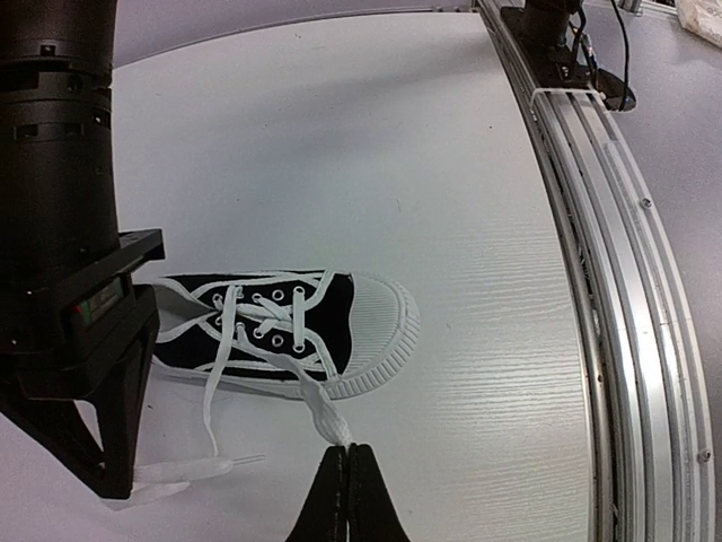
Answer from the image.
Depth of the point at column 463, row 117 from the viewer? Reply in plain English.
Maybe 39.5cm.
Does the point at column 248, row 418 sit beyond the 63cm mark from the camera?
no
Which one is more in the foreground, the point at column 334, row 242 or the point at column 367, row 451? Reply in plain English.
That's the point at column 367, row 451.
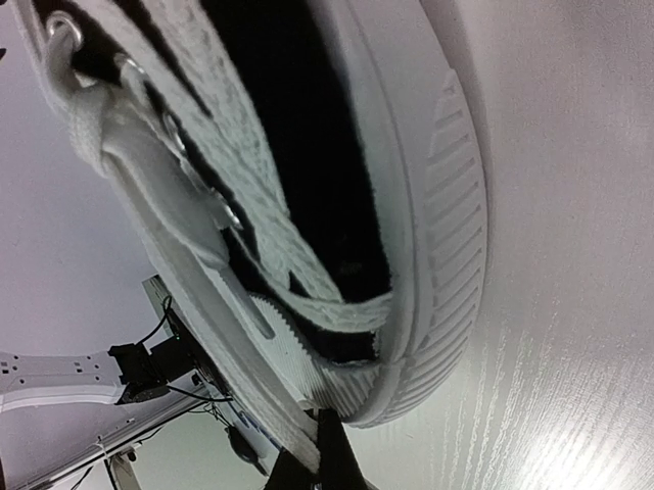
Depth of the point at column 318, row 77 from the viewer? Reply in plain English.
Maybe 3.8cm.
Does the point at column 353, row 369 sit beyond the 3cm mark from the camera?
yes
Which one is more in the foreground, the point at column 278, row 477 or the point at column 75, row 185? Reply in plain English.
That's the point at column 278, row 477.
